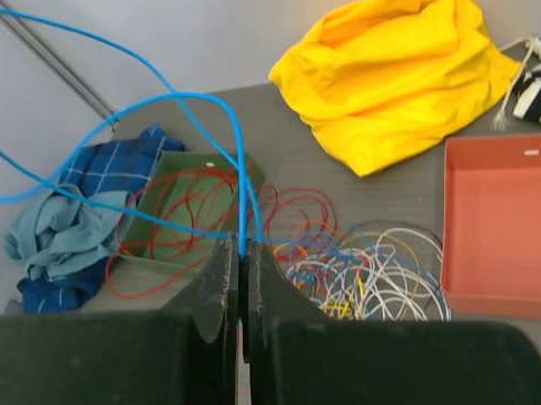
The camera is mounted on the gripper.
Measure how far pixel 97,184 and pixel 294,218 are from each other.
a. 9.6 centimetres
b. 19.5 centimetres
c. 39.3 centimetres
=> c
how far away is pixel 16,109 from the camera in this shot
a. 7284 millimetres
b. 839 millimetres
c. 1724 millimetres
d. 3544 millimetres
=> b
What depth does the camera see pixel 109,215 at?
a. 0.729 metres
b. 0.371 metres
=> a
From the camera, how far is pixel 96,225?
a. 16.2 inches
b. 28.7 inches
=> b
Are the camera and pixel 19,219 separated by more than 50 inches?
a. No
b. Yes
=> a
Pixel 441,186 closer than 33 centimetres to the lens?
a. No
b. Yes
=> a
